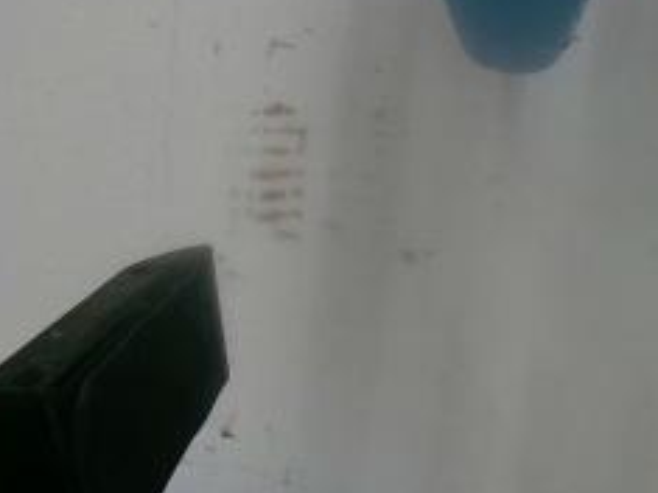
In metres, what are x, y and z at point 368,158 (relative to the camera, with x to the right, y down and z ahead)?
(0.021, -0.046, 0.318)

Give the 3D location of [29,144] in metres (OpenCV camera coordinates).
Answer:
(-0.166, -0.058, 0.375)

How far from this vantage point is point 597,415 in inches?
11.52

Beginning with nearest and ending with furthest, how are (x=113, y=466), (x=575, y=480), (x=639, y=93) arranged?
(x=113, y=466) → (x=639, y=93) → (x=575, y=480)

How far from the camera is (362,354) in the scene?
0.326 metres

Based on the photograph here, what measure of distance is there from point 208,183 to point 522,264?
173mm

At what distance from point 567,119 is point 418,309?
0.403 feet

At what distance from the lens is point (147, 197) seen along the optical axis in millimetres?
356

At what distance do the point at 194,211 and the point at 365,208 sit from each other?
0.095 meters

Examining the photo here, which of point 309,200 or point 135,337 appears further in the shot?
point 309,200

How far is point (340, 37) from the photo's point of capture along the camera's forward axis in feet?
1.046

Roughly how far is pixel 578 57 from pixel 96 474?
0.286m

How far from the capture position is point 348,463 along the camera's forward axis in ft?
1.090

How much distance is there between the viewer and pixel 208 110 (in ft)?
1.123

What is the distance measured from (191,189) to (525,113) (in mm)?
183

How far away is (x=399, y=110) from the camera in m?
0.312

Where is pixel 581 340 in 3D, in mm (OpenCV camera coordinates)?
(128, 48, 293)

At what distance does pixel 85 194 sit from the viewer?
0.367 meters

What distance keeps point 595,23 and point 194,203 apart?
22.9 centimetres

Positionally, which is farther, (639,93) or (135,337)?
(639,93)

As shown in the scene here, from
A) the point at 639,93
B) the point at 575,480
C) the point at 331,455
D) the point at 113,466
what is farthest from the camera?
the point at 331,455

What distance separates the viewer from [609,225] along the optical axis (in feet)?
0.937

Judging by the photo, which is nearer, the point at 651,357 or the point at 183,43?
the point at 651,357
